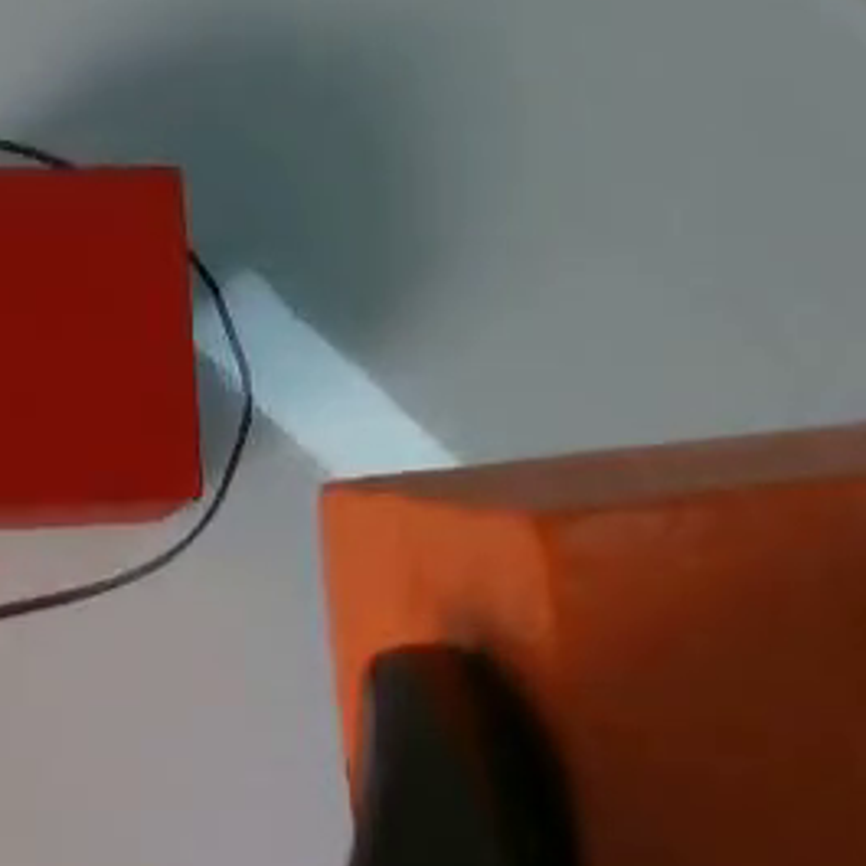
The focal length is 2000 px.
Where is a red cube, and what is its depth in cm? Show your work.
Position in the image: (21, 393)
Opposite edges: (17, 171), (25, 524)
Apparent size = sqrt((25 - 17)^2 + (524 - 171)^2) = 353 px
Real size ≈ 4.9 cm
Depth = focal length * real size / apparent size = 2000 * 4.9 / 353 = 27.8 cm
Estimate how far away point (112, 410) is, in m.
0.275
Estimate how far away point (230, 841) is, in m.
0.325
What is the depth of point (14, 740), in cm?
32.4
